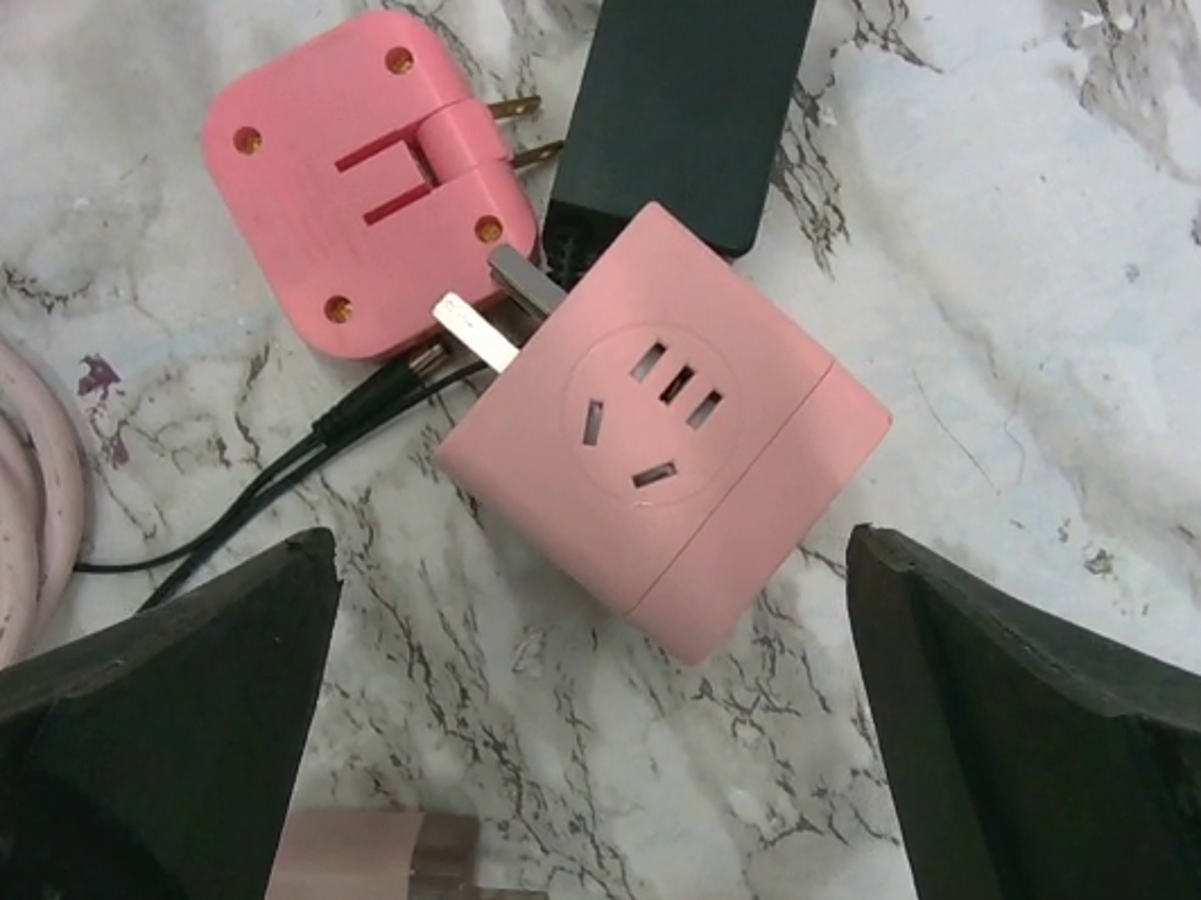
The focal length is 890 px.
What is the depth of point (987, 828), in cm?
9.6
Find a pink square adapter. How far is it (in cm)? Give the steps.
Position in the image: (666, 439)
Edges: (530, 534), (743, 279)
Size in pixels = √((743 − 530)² + (534 − 279)²) = 332 px
Physical size ≈ 5.7 cm
Depth = focal length × physical size ÷ size in pixels = 890 × 5.7 ÷ 332 = 15.3 cm
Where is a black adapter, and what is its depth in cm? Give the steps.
Position in the image: (681, 107)
Edges: (585, 76), (781, 129)
Size in pixels = √((781 − 585)² + (129 − 76)²) = 203 px
Physical size ≈ 4.2 cm
Depth = focal length × physical size ÷ size in pixels = 890 × 4.2 ÷ 203 = 18.4 cm
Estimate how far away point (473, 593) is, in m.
0.21
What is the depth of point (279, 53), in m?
0.20
